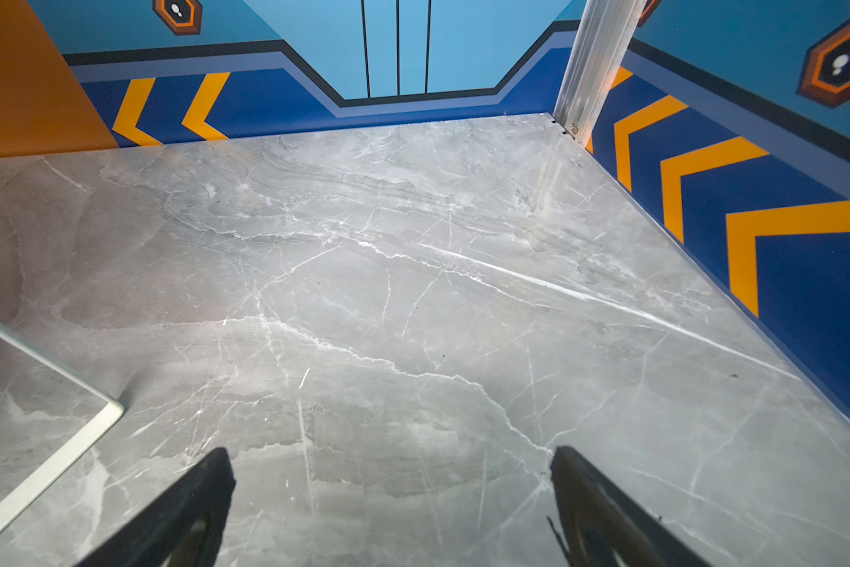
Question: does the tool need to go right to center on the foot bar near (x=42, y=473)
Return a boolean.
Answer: False

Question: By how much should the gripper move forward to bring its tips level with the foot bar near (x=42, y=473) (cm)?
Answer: 3.9 centimeters.

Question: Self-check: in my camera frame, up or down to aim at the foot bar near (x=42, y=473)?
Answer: Down.

